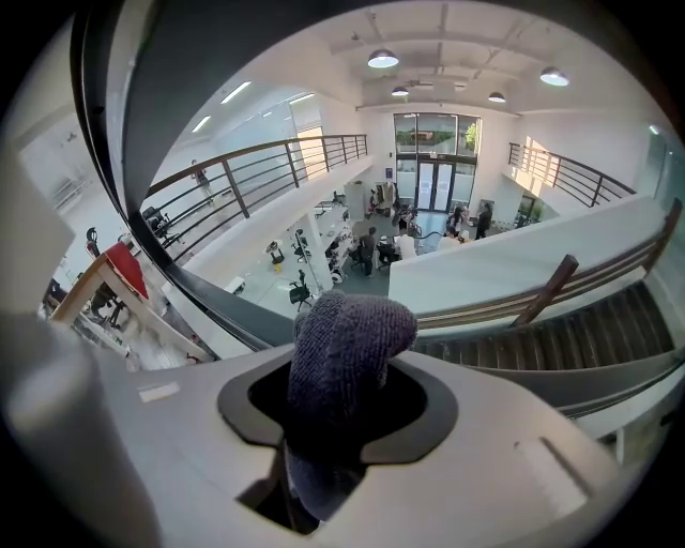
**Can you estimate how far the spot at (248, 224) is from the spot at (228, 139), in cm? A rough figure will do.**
577 cm.

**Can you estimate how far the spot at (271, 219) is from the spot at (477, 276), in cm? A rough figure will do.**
270 cm.

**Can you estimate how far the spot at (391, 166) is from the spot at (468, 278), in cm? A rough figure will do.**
622 cm.

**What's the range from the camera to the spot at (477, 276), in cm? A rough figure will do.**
151 cm.

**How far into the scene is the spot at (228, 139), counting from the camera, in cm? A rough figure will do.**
429 cm.

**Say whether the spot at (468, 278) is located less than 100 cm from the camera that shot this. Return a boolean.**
False

